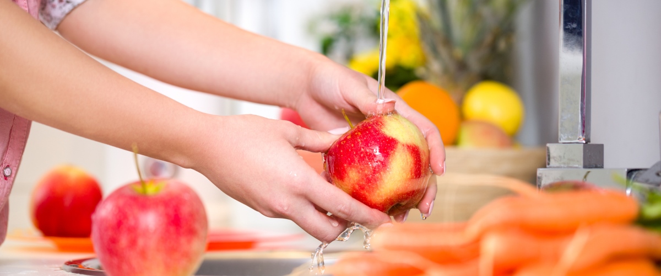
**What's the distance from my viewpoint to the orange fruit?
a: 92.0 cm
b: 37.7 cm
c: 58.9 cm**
a: 92.0 cm

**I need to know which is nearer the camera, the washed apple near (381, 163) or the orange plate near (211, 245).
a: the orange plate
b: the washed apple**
b: the washed apple

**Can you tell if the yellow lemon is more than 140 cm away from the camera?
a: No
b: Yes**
a: No

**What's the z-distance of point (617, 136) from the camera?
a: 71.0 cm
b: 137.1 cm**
a: 71.0 cm

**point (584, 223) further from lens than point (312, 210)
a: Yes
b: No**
b: No

